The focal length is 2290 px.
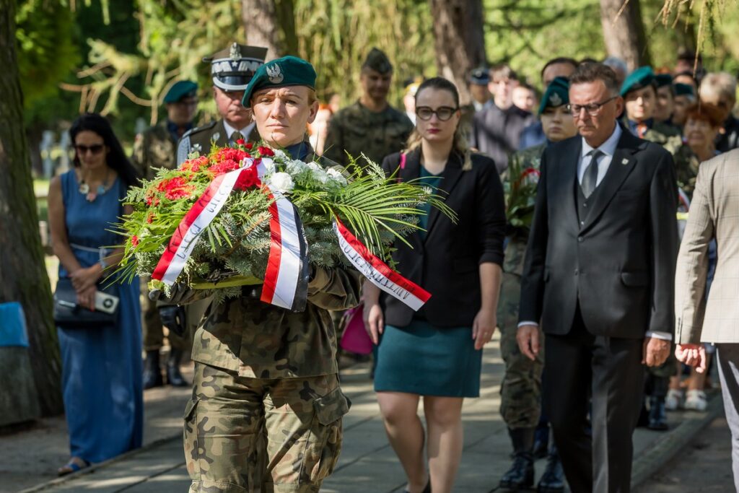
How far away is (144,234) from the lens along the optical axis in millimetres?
7742

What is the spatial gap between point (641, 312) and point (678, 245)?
511 millimetres

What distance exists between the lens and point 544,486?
502 inches

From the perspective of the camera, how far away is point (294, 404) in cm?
834

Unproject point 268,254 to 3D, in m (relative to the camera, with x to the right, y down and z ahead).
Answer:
(-0.34, 0.03, 7.72)

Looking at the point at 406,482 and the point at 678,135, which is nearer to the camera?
the point at 406,482

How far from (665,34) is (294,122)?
1544 inches

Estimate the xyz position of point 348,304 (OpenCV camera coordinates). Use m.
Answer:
(-0.08, 0.22, 8.45)

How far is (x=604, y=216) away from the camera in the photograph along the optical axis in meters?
11.0

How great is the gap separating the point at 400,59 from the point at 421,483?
70.2ft

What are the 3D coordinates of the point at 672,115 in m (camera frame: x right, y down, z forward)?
(3.11, -1.34, 23.42)

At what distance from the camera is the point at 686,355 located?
10039mm

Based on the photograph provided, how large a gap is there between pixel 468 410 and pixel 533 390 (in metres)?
4.04

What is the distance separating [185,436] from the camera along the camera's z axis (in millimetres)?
8469

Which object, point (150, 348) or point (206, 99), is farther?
point (206, 99)

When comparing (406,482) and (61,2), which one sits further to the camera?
(61,2)

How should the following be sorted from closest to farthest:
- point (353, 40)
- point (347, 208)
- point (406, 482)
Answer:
1. point (347, 208)
2. point (406, 482)
3. point (353, 40)

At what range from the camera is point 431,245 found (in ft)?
37.8

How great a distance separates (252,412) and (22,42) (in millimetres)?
30810

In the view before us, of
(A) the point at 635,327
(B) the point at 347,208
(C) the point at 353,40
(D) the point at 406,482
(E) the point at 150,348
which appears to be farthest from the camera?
(C) the point at 353,40

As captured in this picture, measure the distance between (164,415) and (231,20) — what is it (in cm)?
1622

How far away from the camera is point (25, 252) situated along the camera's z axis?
1689 cm

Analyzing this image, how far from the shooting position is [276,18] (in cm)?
2222
